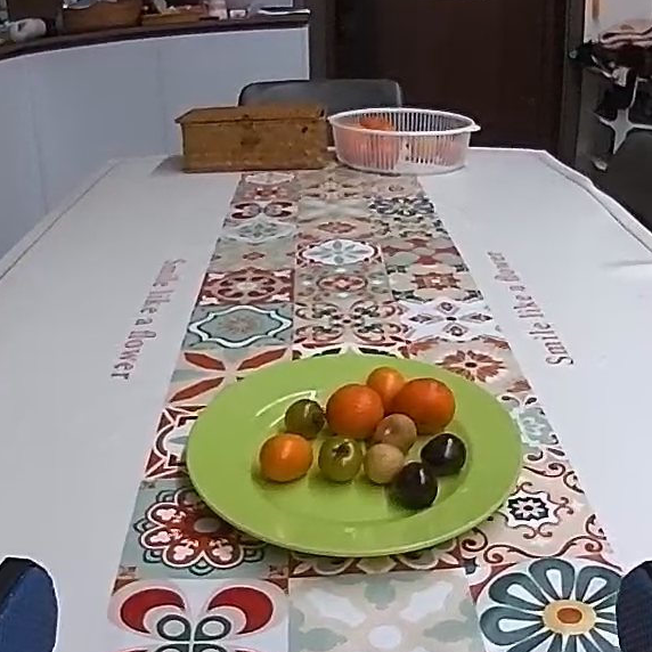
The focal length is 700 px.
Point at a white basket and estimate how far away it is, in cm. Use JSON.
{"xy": [402, 140], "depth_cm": 111.2}
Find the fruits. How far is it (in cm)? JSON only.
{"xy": [343, 459], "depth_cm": 43.2}
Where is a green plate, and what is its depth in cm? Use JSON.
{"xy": [229, 492], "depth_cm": 41.8}
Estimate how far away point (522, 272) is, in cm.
75.8
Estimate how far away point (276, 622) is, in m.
0.349
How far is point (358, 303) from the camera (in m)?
0.690
